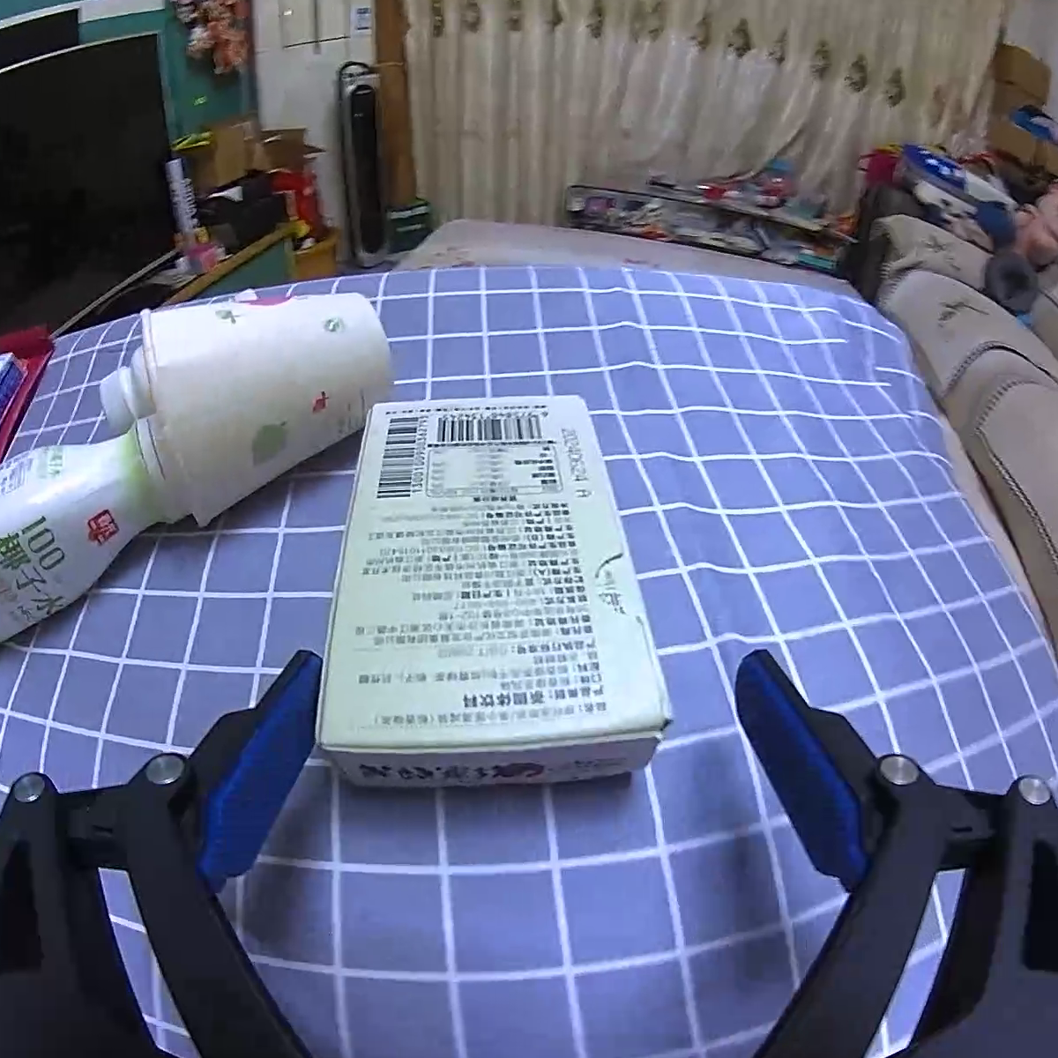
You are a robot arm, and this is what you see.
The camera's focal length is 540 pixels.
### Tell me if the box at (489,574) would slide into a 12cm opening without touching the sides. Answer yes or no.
yes

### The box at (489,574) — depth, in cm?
12.9cm

